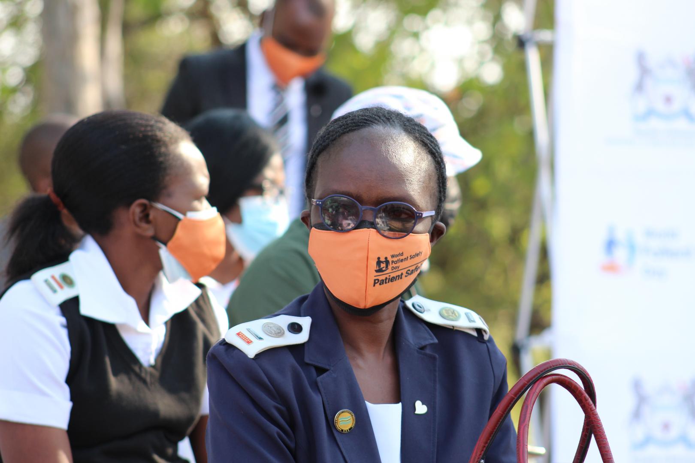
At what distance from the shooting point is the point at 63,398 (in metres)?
4.23

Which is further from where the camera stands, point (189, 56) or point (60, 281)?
point (189, 56)

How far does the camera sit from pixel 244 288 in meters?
5.24

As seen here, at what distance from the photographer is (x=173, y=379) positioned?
4723 mm

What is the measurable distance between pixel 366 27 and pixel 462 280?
2769 millimetres

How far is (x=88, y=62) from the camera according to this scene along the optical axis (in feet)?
46.4

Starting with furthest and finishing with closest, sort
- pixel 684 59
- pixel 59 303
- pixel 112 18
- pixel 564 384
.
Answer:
pixel 112 18 → pixel 684 59 → pixel 59 303 → pixel 564 384

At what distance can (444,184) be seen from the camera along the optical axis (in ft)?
12.4

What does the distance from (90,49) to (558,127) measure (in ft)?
26.0

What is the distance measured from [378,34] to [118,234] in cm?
1048

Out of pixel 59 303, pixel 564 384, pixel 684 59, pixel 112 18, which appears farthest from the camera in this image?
pixel 112 18

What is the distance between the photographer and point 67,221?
4.96 m

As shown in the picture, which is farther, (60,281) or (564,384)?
(60,281)

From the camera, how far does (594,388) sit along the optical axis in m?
3.18

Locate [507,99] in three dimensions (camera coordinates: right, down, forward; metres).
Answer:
(1.42, -1.17, 13.55)

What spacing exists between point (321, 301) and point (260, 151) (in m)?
3.20

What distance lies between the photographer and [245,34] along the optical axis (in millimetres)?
21547

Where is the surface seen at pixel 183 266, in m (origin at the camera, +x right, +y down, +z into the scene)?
(-0.56, 0.12, 5.18)

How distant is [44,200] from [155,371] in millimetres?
786

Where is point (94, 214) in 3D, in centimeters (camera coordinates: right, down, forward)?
(-81, -6, 491)

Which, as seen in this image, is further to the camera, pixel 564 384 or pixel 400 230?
pixel 400 230

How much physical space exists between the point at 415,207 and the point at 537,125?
15.4 ft

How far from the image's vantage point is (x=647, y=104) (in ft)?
24.2
